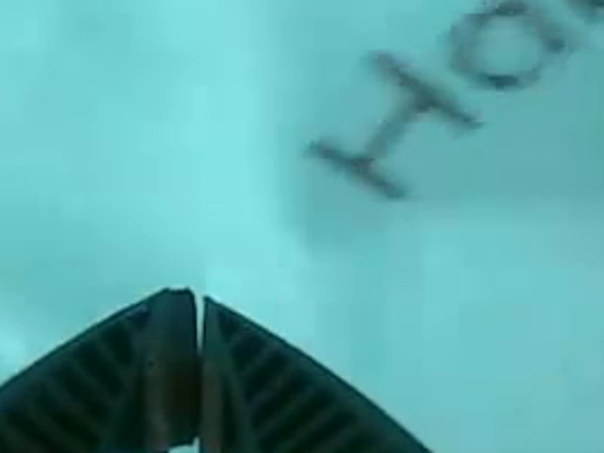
Is it the case that the spot at pixel (498, 451) lies farther from the camera than the spot at pixel (295, 84)?
a) Yes b) No
a

Give me the range from the camera to the spot at pixel (349, 41).
a) 7.3 cm b) 13.9 cm
b

In the actual world, the spot at pixel (234, 148) is how far from the spot at pixel (501, 354)?
a) 5.6 cm b) 11.9 cm c) 25.1 cm
a

Tell me the distance from the viewpoint to the spot at pixel (234, 148).
a) 4.0 cm b) 28.7 cm c) 14.9 cm d) 7.7 cm
c

